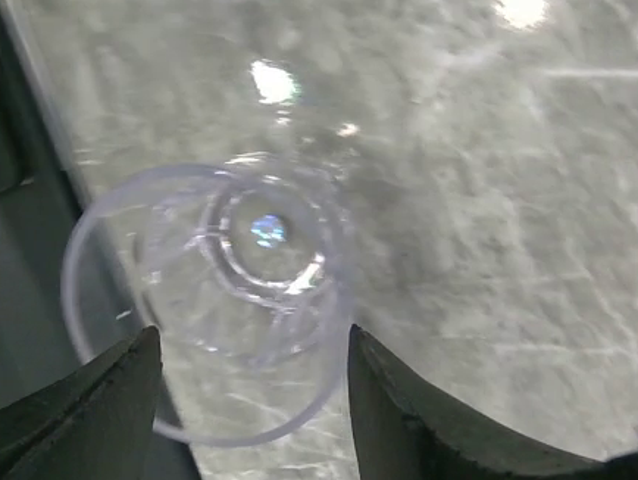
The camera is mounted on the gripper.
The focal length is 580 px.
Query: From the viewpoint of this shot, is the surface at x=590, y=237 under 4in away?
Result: No
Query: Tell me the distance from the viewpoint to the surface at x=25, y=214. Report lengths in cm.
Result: Estimated at 25.6cm.
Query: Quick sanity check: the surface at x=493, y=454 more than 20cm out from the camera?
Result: No
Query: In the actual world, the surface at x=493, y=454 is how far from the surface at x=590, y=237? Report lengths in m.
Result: Somewhere around 0.171m.
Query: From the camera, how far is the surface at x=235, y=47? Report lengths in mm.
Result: Estimated at 223mm.
